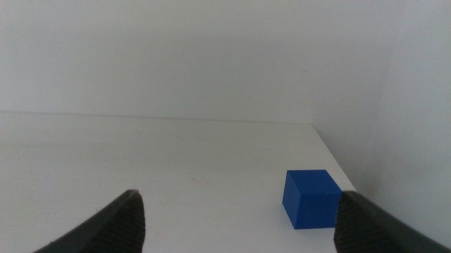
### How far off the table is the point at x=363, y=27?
0.205 m.

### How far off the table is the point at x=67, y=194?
0.000 m.

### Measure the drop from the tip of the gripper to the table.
0.183 m.

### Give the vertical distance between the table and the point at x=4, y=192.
0.000 m.

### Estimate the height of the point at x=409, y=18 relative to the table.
0.227 m.

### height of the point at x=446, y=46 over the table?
0.197 m.

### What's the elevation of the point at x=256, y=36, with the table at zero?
0.178 m.

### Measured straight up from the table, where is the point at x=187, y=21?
0.195 m.

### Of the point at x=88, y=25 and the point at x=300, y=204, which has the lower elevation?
The point at x=300, y=204.

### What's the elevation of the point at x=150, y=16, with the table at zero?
0.200 m.

